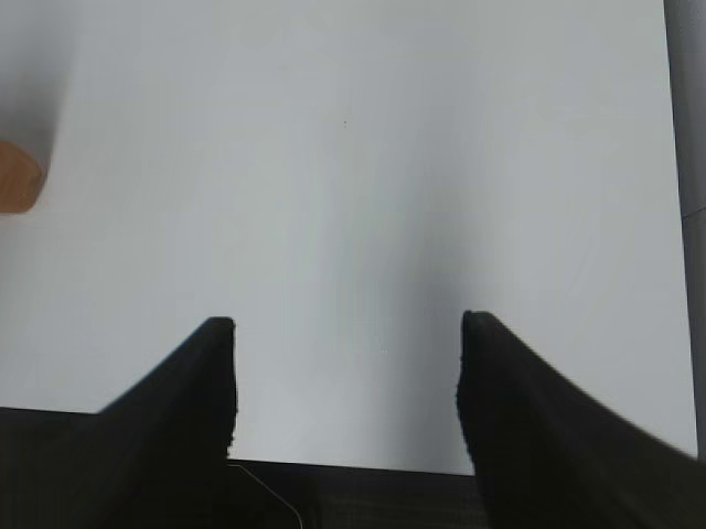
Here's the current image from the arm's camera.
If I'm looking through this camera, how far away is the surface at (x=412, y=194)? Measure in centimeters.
43.9 centimetres.

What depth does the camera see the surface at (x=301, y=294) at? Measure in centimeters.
41.8 centimetres.

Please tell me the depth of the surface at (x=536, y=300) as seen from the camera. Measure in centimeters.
42.2 centimetres.

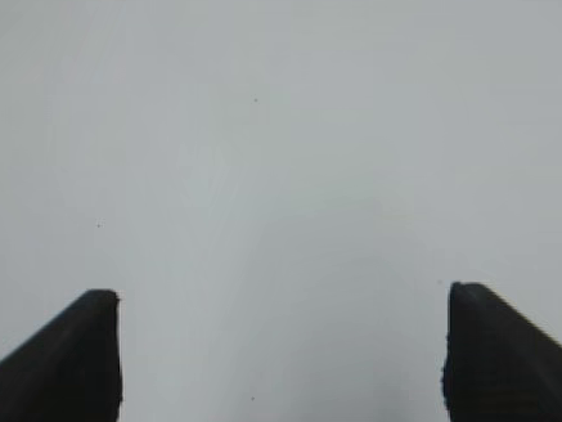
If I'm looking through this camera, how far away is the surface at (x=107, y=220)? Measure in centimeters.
39.1 centimetres.

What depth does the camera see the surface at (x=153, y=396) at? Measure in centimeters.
32.9 centimetres.

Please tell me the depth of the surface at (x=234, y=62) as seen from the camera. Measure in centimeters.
48.2 centimetres.

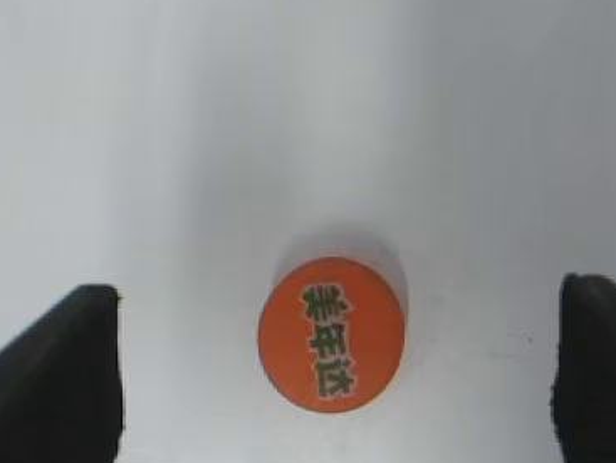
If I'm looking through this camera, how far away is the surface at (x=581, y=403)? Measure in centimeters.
11.0 centimetres.

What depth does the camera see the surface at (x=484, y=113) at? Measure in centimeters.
15.0 centimetres.

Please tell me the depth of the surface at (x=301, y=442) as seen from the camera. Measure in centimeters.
16.0 centimetres.

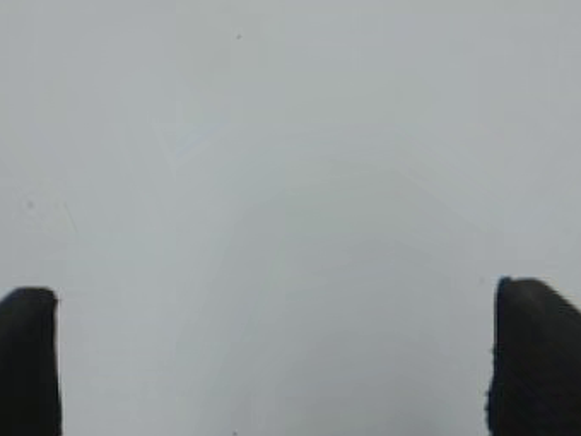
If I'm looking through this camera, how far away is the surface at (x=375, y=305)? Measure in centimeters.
36.9 centimetres.

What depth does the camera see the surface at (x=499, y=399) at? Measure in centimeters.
11.9 centimetres.

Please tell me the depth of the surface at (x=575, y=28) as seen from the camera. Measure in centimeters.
47.6 centimetres.

